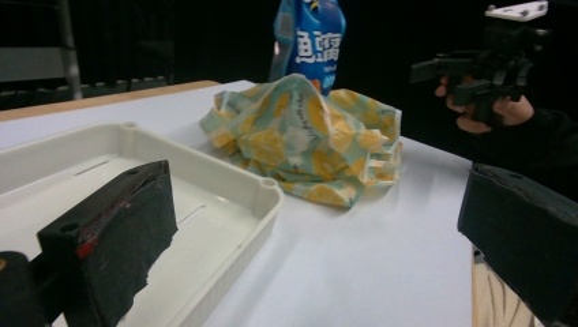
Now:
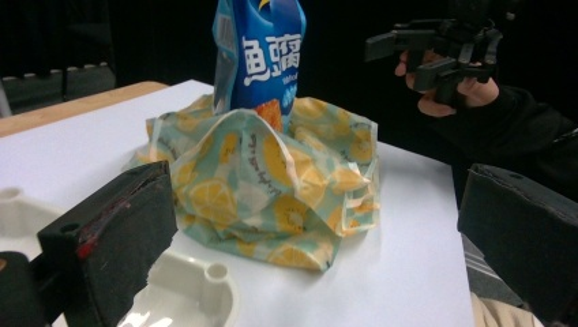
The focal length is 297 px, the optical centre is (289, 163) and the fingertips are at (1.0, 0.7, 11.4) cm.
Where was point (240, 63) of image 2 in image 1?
[294, 46]
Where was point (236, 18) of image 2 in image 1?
[294, 13]
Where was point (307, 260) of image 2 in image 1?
[334, 195]
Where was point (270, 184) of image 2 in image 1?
[311, 130]
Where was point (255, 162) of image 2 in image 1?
[301, 113]
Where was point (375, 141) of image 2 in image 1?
[398, 125]
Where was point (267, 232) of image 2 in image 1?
[305, 174]
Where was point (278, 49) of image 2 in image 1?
[322, 43]
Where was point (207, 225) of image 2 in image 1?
[258, 168]
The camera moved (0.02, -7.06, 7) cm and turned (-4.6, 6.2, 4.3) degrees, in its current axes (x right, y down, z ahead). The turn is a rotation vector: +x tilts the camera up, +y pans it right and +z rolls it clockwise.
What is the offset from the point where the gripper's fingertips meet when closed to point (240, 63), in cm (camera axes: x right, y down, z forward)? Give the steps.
In image 1: (294, 46)
Lens distortion: small
With the camera's turn undone = (294, 46) rotated by (4.6, -6.2, -4.3) degrees = (251, 18)
Disparity in y = 18 − 63 = -45 px
Pixels from centre = 18 − 163 = -145 px
Depth = (focal length × move down − pixels from centre × move ahead) ÷ disparity = (297 × (-7.06) − (-145) × 7) ÷ (-45) = (-2096.82 − (-1015)) ÷ (-45) = -1081.82 ÷ (-45) = 24.0 cm
Right of the camera = (x − centre x) × depth ÷ focal length = (240 − 289) × 24.0 ÷ 297 = -4.0 cm
Down from the camera = (y − centre y) × depth ÷ focal length = (63 − 163) × 24.0 ÷ 297 = -8.1 cm
Offset = (right, down, depth) − fingertips = (-4.0, -8.1, 24.0) − (1.0, 0.7, 11.4) = (-5.0, -8.8, 12.6) cm
Between the fingers? no
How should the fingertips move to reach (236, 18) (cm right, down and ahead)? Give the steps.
In image 1: (294, 13)
Lens distortion: small
With the camera's turn undone = (294, 13) rotated by (4.6, -6.2, -4.3) degrees = (248, -18)
Disparity in y = -18 − 18 = -36 px
Pixels from centre = -18 − 163 = -181 px
Depth = (focal length × move down − pixels from centre × move ahead) ÷ disparity = (297 × (-7.06) − (-181) × 7) ÷ (-36) = (-2096.82 − (-1267)) ÷ (-36) = -829.82 ÷ (-36) = 23.1 cm
Right of the camera = (x − centre x) × depth ÷ focal length = (236 − 289) × 23.1 ÷ 297 = -4.1 cm
Down from the camera = (y − centre y) × depth ÷ focal length = (18 − 163) × 23.1 ÷ 297 = -11.3 cm
Offset = (right, down, depth) − fingertips = (-4.1, -11.3, 23.1) − (1.0, 0.7, 11.4) = (-5.1, -12.0, 11.7) cm
Between the fingers? no
